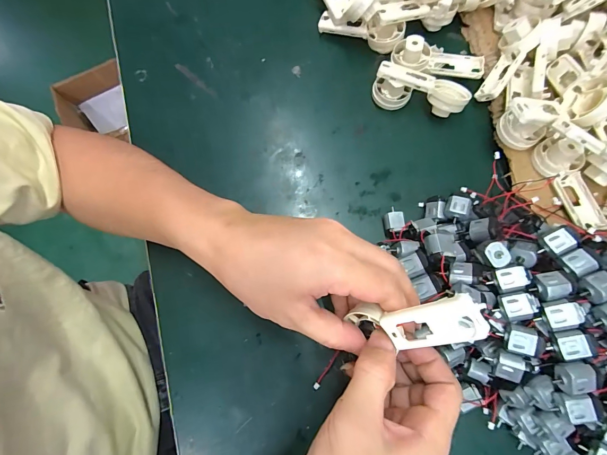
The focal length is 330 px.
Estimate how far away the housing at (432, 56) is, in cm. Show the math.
Edges: (395, 45), (483, 74)
True size ≈ 9.6 cm
Size in the image = √((483 - 395)² + (74 - 45)²) = 93 px
Distance = focal length · true size / size in the image = 330 · 9.6 / 93 = 34.1 cm
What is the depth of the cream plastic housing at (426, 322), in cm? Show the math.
Edges: (345, 320), (486, 306)
True size ≈ 8.4 cm
Size in the image = √((486 - 345)² + (320 - 306)²) = 142 px
Distance = focal length · true size / size in the image = 330 · 8.4 / 142 = 19.5 cm
